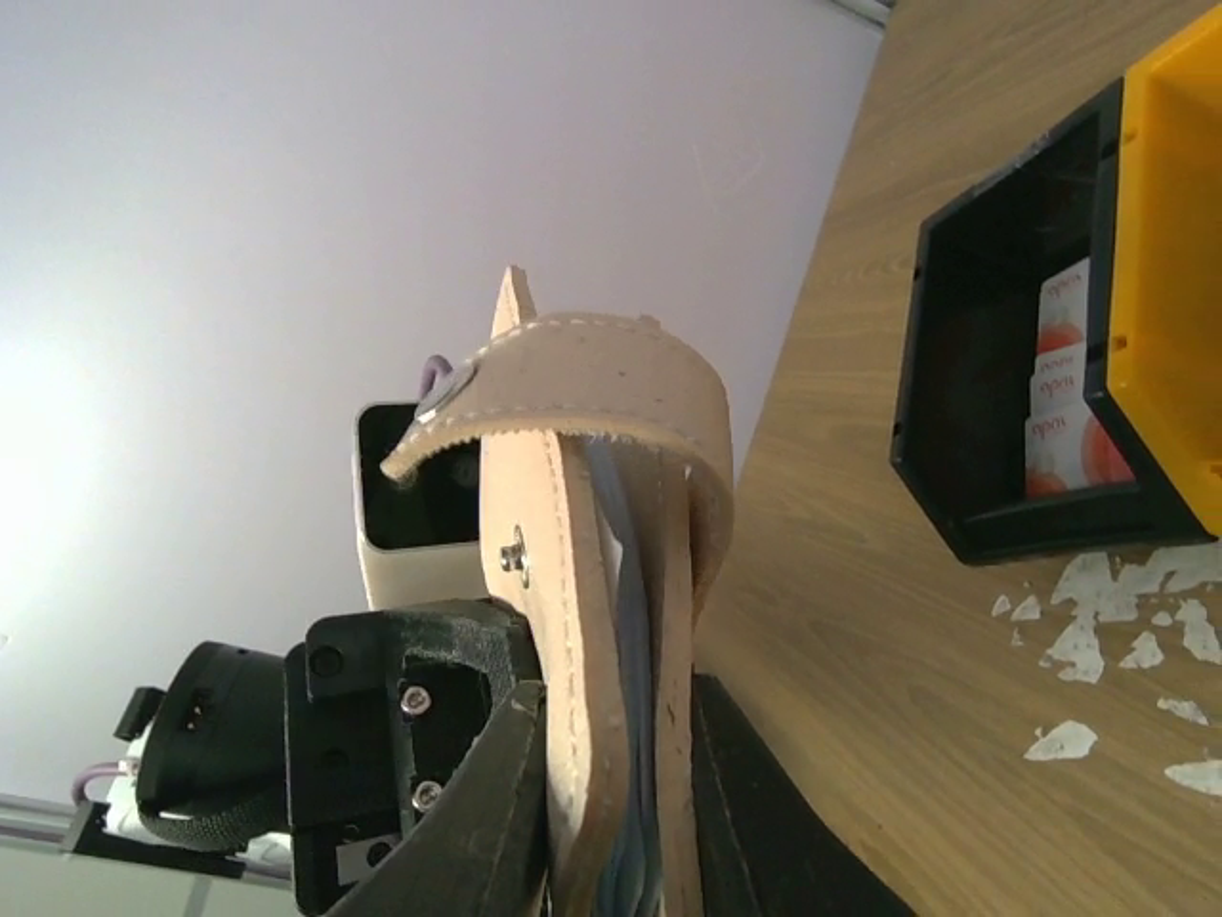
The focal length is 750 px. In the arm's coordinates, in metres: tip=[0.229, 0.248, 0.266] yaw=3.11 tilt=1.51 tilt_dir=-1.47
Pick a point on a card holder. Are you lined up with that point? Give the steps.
Card holder: pixel (583, 631)
Where the gripper would land if lowered vertically: right of the image
Error right in the image ≈ 0.019 m, ignoring height (the point only appears left of the landing spot because of the viewpoint)
Error up in the image ≈ -0.005 m
Image right, in the arm's axes = (cos(yaw), sin(yaw)) = (cos(3.11), sin(3.11)) = (-1.000, 0.032)
Image up, in the arm's axes = (-sin(yaw), cos(yaw)) = (-0.032, -1.000)
Move = error right × image right + error up × image up = 0.019 × (-1.000, 0.032) + (-0.005) × (-0.032, -1.000) = (-0.019, 0.006) m
Goal = tip + move = (0.229, 0.248) + (-0.019, 0.006) = (0.210, 0.254) m
Length of the move = √((-0.019)² + 0.006²) = 0.01992 m
Lined up (within 0.02 m)? 0.01992 < 0.02, so yes
